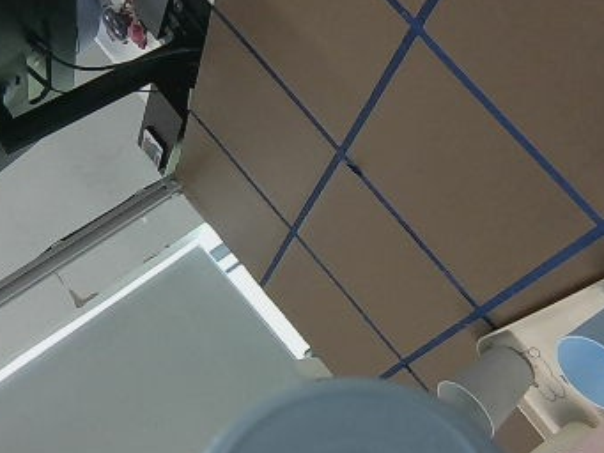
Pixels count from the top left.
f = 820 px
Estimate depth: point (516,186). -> 0.746 m
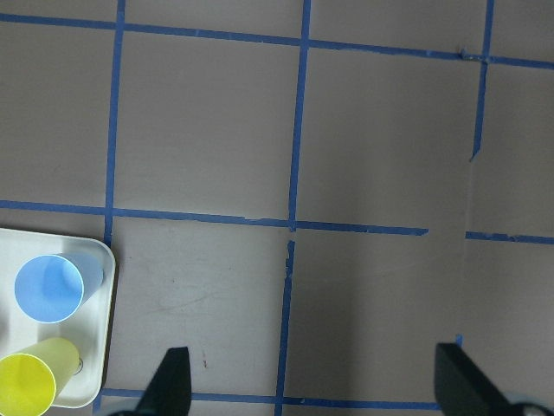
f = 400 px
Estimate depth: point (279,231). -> 0.533 m
